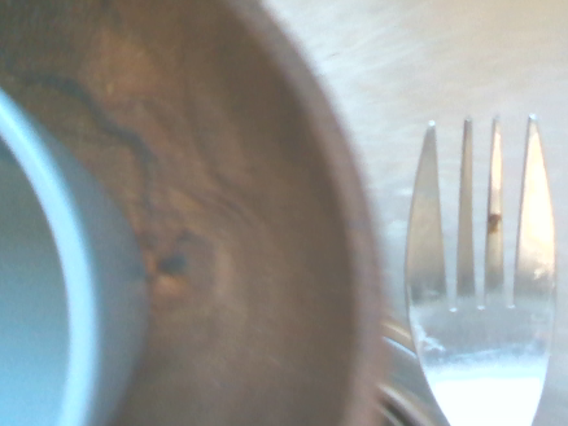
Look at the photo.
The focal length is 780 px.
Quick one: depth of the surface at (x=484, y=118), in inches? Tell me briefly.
The z-distance from the camera to the surface at (x=484, y=118) is 8.8 inches.

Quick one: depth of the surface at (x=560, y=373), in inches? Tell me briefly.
The z-distance from the camera to the surface at (x=560, y=373) is 8.5 inches.

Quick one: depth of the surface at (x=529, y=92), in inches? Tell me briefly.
The z-distance from the camera to the surface at (x=529, y=92) is 8.8 inches.

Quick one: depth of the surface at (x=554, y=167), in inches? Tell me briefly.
The z-distance from the camera to the surface at (x=554, y=167) is 8.7 inches.

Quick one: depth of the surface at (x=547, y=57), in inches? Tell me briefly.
The z-distance from the camera to the surface at (x=547, y=57) is 8.9 inches.

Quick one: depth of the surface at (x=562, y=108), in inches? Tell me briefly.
The z-distance from the camera to the surface at (x=562, y=108) is 8.8 inches.

